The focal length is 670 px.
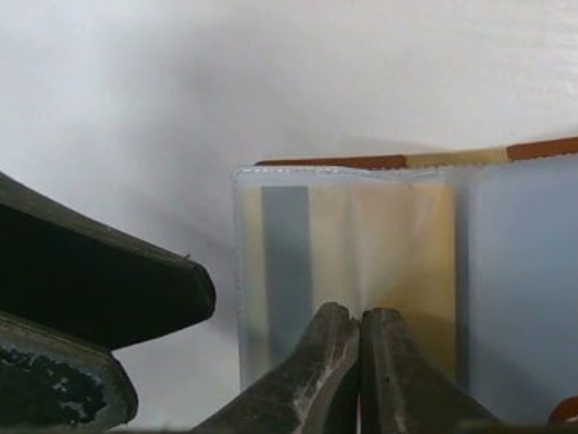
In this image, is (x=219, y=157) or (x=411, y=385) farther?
(x=219, y=157)

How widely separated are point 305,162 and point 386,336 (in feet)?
0.30

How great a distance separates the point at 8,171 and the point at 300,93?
25.0cm

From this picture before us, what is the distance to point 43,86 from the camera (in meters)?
0.35

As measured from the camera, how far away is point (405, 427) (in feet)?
0.26

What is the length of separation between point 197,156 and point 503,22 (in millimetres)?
130

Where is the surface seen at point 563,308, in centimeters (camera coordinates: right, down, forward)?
(5.3, 1.8, 12.3)

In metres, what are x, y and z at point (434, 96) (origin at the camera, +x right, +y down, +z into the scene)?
(0.037, -0.031, 0.166)

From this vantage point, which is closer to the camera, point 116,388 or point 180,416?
point 116,388

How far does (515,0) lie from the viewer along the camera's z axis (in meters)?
0.15

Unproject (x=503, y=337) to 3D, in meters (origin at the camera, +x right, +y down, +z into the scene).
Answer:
(0.045, 0.025, 0.133)

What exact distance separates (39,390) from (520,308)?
0.10 m

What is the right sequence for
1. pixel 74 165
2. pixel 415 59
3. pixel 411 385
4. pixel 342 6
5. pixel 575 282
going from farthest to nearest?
pixel 74 165, pixel 342 6, pixel 415 59, pixel 575 282, pixel 411 385

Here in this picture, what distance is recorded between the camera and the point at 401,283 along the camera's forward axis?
0.15 meters

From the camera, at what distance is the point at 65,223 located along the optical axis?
185 millimetres

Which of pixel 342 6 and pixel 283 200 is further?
pixel 342 6

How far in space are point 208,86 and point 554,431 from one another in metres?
0.22

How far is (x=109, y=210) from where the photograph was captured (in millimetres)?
301

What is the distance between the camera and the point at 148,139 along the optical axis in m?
0.28

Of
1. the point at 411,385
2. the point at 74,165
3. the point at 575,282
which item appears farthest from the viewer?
the point at 74,165

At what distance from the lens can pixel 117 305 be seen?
185mm

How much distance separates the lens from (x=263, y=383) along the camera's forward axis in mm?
97

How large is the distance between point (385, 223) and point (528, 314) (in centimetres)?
3.9
